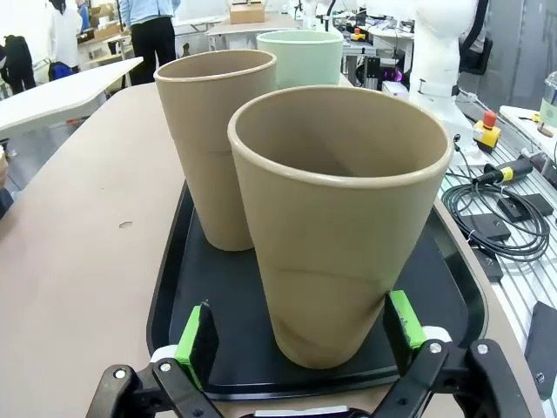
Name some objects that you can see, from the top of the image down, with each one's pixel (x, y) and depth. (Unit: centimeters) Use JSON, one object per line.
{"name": "cardboard box", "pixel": [102, 12], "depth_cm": 390.3}
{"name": "cardboard box", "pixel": [241, 13], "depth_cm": 193.7}
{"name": "cardboard box", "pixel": [112, 29], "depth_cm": 328.2}
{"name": "light green cup", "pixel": [305, 57], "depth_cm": 25.5}
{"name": "black office chair", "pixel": [480, 67], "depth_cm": 221.2}
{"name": "brown plastic cup", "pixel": [199, 94], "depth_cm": 17.5}
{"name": "brown plastic cup", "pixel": [339, 186], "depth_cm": 8.3}
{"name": "black tray", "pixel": [249, 364], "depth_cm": 19.8}

